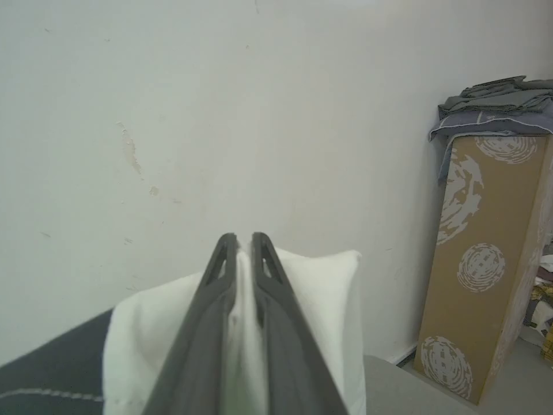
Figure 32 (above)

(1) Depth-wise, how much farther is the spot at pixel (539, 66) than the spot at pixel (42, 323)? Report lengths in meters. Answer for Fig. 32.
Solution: 1.009m.
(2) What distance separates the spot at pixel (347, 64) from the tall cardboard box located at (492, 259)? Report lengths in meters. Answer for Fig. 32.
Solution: 0.757m.
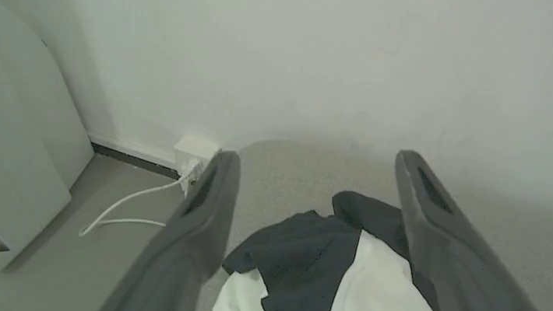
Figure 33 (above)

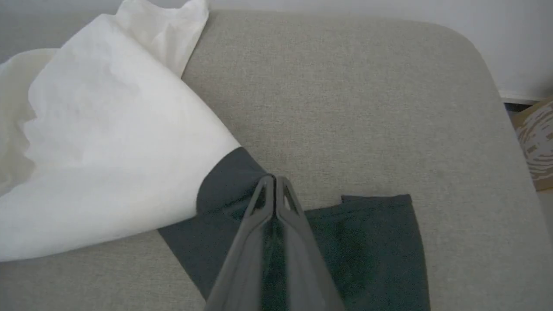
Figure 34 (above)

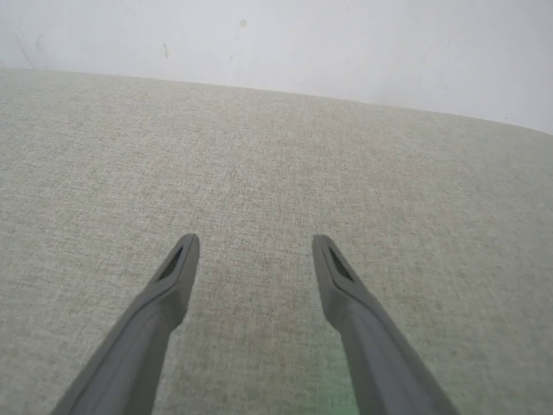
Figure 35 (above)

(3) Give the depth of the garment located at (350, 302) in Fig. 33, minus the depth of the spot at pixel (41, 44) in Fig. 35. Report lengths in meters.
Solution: -0.129m.
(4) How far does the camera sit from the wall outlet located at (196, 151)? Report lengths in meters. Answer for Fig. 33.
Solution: 0.881m.
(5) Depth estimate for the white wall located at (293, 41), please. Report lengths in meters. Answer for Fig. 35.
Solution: 0.405m.
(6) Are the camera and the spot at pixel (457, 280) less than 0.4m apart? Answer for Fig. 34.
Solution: Yes.
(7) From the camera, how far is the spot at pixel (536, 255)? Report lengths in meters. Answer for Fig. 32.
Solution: 1.064m.
